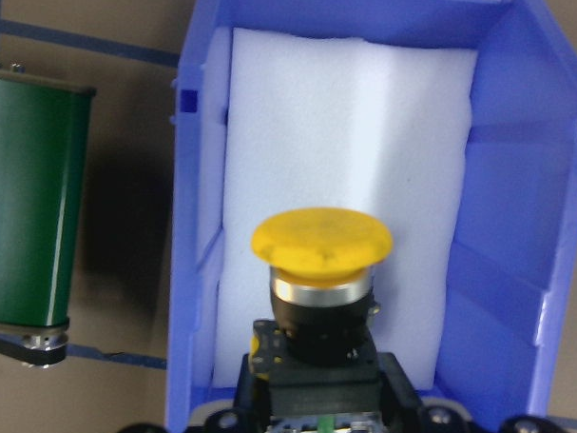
1. please estimate depth for pixel (340, 424)
A. 6.5 centimeters B. 13.2 centimeters
B. 13.2 centimeters
2. Can you tell me whether pixel (282, 359) or pixel (134, 268) is closer to the camera?
A. pixel (134, 268) B. pixel (282, 359)
B. pixel (282, 359)
3. What's the length of the vector from pixel (282, 359) to pixel (93, 357)?
A. 19.7 centimeters B. 28.0 centimeters C. 39.8 centimeters
B. 28.0 centimeters
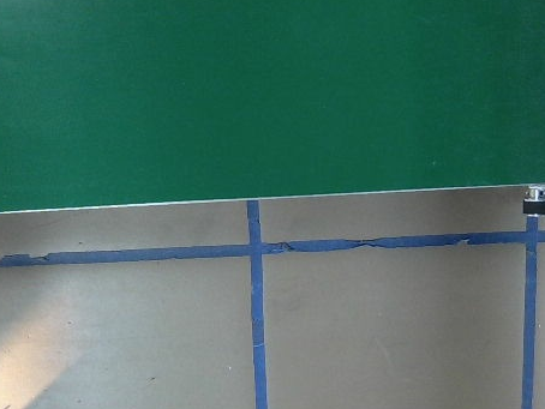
4. please estimate depth for pixel (67, 278)
A. 23.7 centimeters B. 12.1 centimeters C. 46.5 centimeters
C. 46.5 centimeters
5. Can you tell me whether pixel (144, 74) or pixel (21, 346) is closer to the camera?
A. pixel (144, 74) B. pixel (21, 346)
A. pixel (144, 74)
6. What's the length of the vector from pixel (21, 346) to pixel (67, 278)?
A. 4.4 centimeters B. 7.2 centimeters
B. 7.2 centimeters
